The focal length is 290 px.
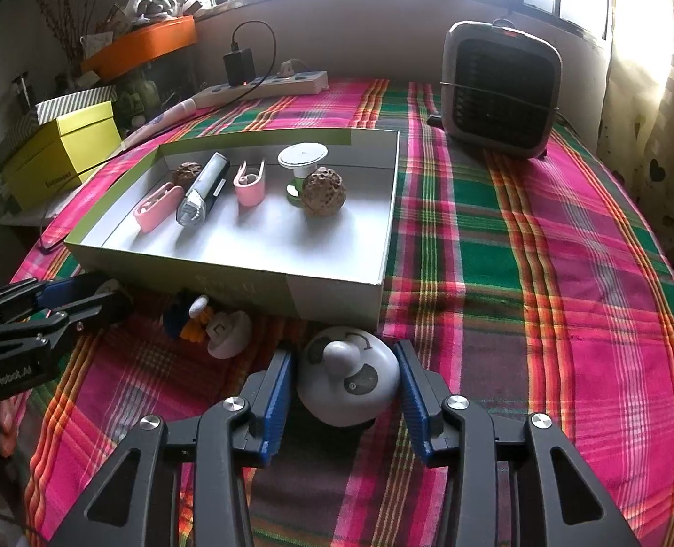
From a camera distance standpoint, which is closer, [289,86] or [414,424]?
[414,424]

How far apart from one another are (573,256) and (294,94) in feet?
1.431

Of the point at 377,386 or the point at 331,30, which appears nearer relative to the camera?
the point at 377,386

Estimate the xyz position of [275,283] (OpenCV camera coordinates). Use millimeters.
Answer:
(-26, 4, 119)

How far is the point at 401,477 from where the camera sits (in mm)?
92

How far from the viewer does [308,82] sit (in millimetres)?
379

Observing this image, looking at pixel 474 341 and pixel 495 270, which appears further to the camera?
pixel 495 270

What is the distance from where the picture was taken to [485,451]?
55 millimetres

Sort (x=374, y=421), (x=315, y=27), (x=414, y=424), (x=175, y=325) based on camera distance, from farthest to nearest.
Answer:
(x=315, y=27), (x=175, y=325), (x=374, y=421), (x=414, y=424)

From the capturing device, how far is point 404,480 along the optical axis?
0.299ft

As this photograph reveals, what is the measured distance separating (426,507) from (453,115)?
0.989ft

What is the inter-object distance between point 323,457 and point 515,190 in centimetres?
23.6

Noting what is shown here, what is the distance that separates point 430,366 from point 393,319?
0.099ft

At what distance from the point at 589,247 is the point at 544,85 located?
0.151 m

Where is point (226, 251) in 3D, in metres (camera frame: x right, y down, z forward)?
(-0.071, -0.014, 0.175)

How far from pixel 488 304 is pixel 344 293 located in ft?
0.269

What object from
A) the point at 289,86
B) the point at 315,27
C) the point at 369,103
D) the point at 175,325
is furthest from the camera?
the point at 315,27

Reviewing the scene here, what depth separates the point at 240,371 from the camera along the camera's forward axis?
0.126 m

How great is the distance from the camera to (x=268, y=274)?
116 millimetres

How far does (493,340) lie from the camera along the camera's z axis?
126 millimetres

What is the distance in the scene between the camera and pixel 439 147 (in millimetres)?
252

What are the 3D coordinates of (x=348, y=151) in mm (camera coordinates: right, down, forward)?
(9, -98, 217)

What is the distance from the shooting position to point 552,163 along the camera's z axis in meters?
0.240
